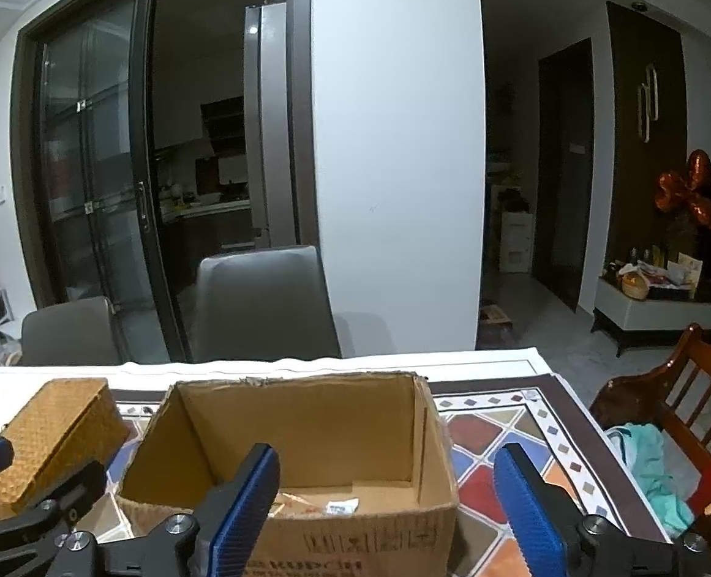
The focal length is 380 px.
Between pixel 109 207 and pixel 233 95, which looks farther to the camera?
pixel 233 95

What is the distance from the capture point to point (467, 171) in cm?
126.3

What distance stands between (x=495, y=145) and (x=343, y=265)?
10.072 ft

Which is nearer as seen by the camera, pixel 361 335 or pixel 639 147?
pixel 361 335

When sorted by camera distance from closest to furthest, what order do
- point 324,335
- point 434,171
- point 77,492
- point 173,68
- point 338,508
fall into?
point 77,492 → point 338,508 → point 324,335 → point 434,171 → point 173,68

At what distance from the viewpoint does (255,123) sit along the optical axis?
57.44 inches

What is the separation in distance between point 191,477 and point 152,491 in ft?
0.261

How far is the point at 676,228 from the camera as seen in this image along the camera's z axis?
185.1 cm

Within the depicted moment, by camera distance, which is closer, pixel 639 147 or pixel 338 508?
pixel 338 508

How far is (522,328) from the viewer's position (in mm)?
2305

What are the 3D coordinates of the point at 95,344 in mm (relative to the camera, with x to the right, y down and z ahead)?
(-645, 109, 767)

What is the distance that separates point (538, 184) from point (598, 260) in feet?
3.673

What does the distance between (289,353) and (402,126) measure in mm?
835

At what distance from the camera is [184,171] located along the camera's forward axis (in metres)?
3.512

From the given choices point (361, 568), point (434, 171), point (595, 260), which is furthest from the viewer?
point (595, 260)

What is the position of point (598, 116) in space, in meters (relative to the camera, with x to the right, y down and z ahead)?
(1.565, -1.235, 1.970)

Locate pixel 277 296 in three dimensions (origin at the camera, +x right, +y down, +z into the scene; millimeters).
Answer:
(-215, 19, 1032)

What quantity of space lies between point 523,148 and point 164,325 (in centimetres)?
335.3

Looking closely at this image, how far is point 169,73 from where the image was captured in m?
2.965

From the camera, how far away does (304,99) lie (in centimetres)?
119.6

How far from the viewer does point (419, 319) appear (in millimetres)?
1463

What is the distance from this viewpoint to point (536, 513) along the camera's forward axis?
7.4cm

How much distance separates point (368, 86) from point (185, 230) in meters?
2.764
